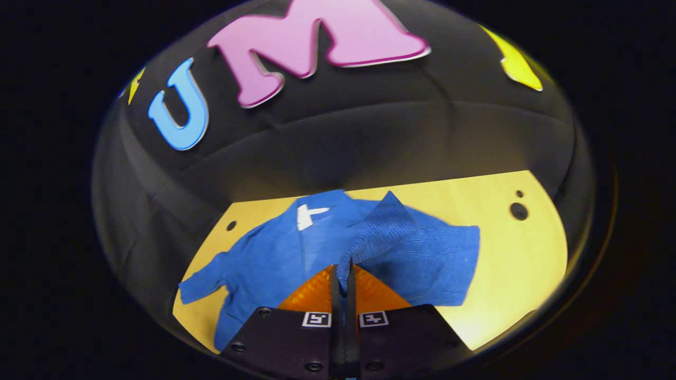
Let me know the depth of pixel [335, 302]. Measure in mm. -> The range from the camera to pixel [335, 302] is 77 mm.
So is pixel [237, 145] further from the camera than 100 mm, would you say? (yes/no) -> yes
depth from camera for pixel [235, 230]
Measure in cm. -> The camera sees pixel [235, 230] at a depth of 47.7 cm.
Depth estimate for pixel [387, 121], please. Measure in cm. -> The camera sees pixel [387, 121] at a depth of 25.6 cm.
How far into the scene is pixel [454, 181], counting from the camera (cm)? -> The range from the camera to pixel [454, 181] is 33.9 cm.
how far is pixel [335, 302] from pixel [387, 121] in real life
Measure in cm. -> A straight line from pixel [387, 121] to pixel [335, 302] would be 29.1 cm long.
